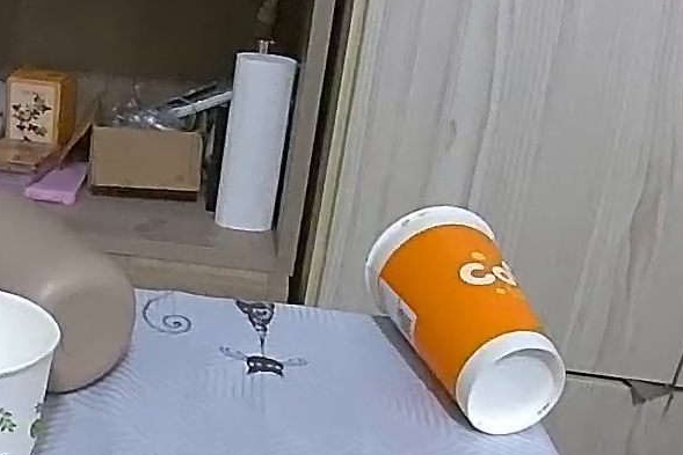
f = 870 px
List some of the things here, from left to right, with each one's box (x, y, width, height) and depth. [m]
1. cardboard box: [5, 67, 73, 81]; 0.923 m
2. cardboard box: [90, 127, 112, 71]; 0.873 m
3. white paper towel roll: [215, 52, 83, 180]; 0.822 m
4. orange paper cup: [365, 206, 201, 228]; 0.473 m

